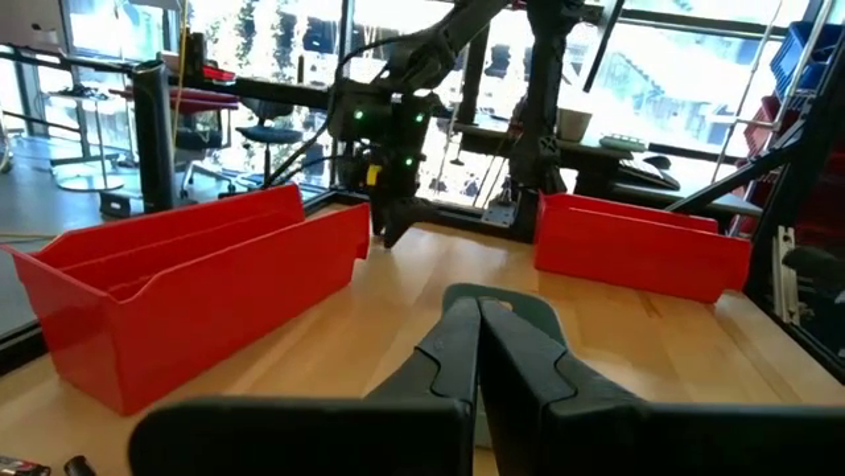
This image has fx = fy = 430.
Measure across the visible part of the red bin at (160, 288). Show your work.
True size ≈ 14.9 cm
Edges: (181, 208), (217, 362)
Size in pixels = √((217 - 181)² + (362 - 208)²) = 158 px
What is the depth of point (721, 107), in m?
2.87
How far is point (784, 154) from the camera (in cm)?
63.2
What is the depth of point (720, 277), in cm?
61.2
